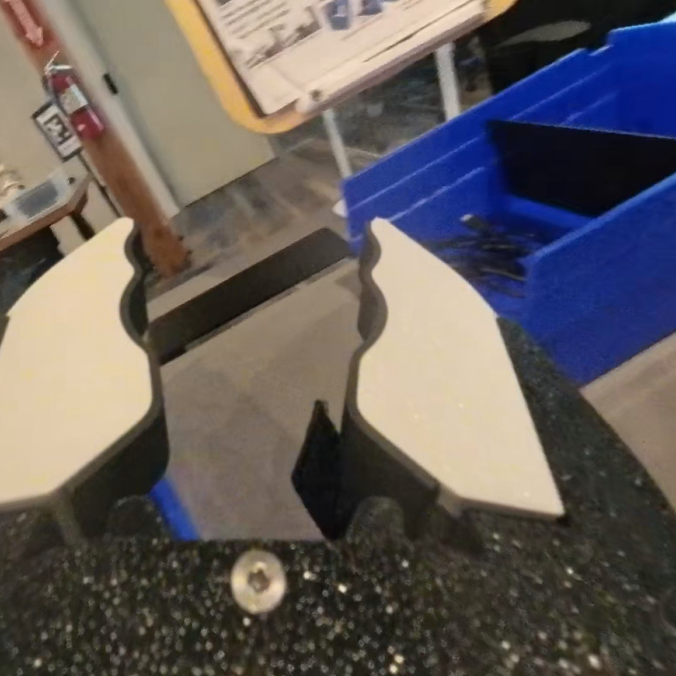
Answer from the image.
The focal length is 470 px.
The spot at pixel x=300, y=466 has a depth from the camera of 9.0 inches.
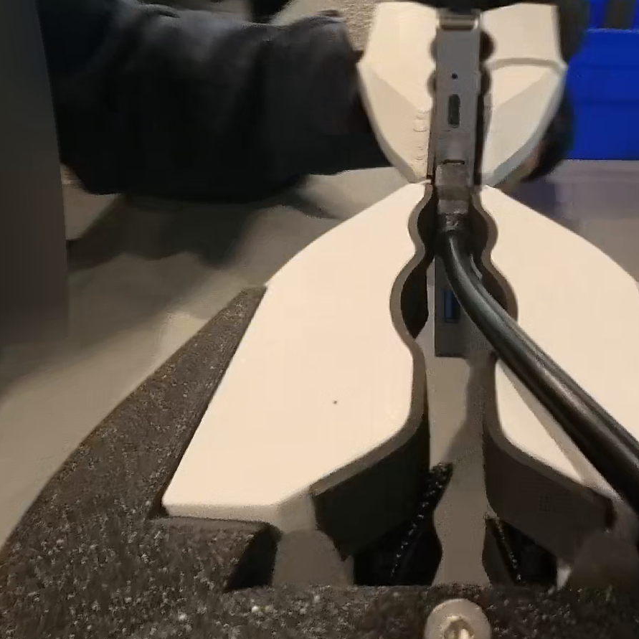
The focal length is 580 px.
The spot at pixel x=343, y=403 has a depth from the camera of 3.1 inches.
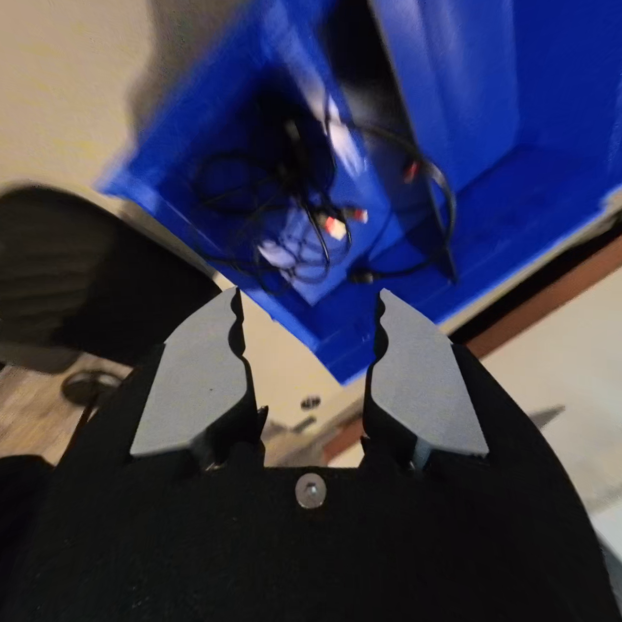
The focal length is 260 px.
The spot at pixel x=84, y=18 has a depth from the camera of 5.7 inches.
